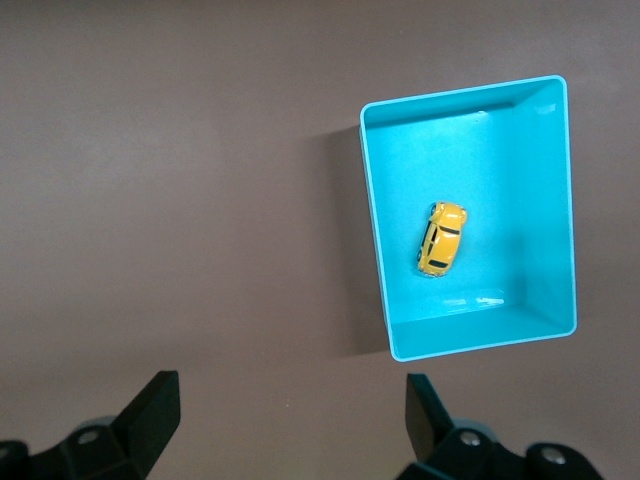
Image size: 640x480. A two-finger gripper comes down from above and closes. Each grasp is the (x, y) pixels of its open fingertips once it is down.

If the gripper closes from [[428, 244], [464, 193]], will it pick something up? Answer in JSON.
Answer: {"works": false, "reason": "finger_hits_object"}

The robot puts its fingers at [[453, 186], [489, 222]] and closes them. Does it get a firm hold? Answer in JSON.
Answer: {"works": false, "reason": "misses"}

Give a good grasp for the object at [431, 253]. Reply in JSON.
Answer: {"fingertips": [[408, 254], [464, 230]]}

